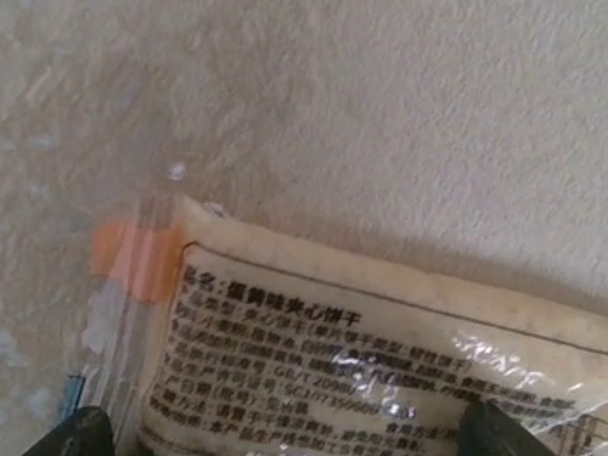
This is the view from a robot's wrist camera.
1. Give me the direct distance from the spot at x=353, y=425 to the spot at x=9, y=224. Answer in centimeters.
Just about 5.4 cm.
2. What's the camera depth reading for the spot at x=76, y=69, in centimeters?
The camera is 8.5 cm from the spot at x=76, y=69.
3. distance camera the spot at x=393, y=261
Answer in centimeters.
Roughly 9.7 cm.
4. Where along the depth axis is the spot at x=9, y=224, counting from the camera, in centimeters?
It's 8.9 cm away.
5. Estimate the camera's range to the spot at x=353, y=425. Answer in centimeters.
I'd estimate 9.4 cm.
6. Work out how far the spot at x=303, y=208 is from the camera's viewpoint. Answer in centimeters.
Estimated at 9.4 cm.
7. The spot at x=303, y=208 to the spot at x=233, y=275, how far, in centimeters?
That's roughly 1.4 cm.
